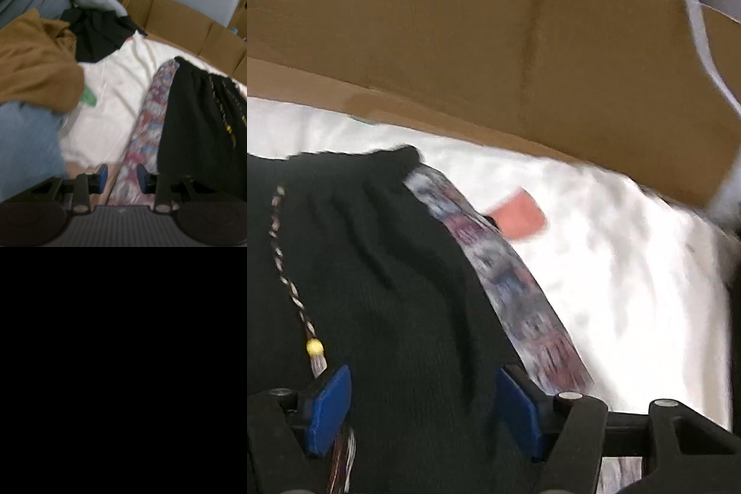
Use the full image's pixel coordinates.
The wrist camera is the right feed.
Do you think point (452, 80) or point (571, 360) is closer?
point (571, 360)

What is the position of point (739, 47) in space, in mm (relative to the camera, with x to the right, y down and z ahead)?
(233, -184, 327)

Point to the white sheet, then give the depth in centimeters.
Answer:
(615,246), 40.1 centimeters

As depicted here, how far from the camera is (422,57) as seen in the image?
0.48 meters

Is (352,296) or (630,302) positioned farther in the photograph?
(630,302)

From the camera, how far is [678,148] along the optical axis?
43.0 cm

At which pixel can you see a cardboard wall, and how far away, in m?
[436, 38], 0.457 m

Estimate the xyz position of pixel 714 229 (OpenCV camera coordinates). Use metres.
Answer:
(0.256, -0.023, 0.455)

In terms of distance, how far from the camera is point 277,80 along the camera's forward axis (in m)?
0.55

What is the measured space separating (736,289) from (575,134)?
239 millimetres

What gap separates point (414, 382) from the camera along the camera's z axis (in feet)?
0.91

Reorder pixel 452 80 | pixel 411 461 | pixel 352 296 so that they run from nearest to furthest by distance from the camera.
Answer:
pixel 411 461 < pixel 352 296 < pixel 452 80

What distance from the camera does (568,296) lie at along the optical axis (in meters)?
0.36

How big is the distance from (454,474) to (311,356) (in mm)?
125

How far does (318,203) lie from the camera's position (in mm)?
344

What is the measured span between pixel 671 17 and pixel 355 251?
354 mm

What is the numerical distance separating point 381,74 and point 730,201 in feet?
1.48

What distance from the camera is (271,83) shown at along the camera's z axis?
1.785ft

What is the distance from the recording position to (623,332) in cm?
34.5
